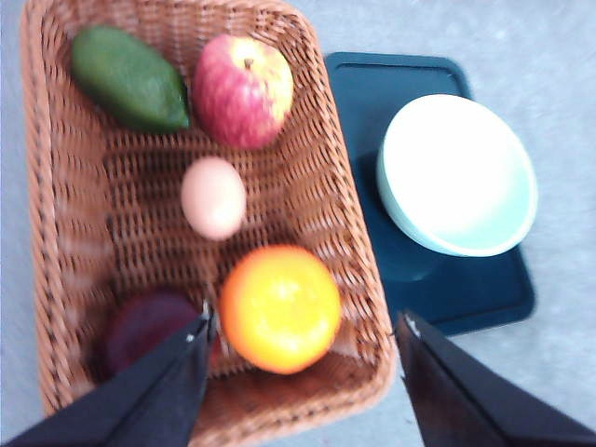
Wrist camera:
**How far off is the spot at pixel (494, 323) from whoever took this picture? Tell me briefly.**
About 374 mm from the camera.

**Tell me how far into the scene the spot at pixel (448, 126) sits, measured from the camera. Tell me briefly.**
Roughly 383 mm.

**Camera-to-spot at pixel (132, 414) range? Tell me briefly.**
Roughly 77 mm.

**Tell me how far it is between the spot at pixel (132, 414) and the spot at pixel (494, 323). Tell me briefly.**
Approximately 359 mm.

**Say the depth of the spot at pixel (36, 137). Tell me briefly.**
Close to 243 mm.

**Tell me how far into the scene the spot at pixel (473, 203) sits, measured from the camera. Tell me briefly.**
388 mm from the camera.

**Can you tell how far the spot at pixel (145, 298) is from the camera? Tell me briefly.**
Estimated at 237 mm.

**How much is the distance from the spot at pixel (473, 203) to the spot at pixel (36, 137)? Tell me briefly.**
Just about 340 mm.

